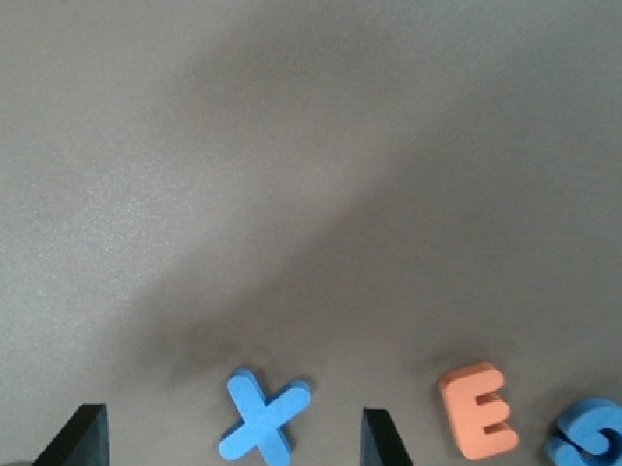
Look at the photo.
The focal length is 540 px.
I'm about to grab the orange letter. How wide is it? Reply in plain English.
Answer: I'd estimate 0.021 m.
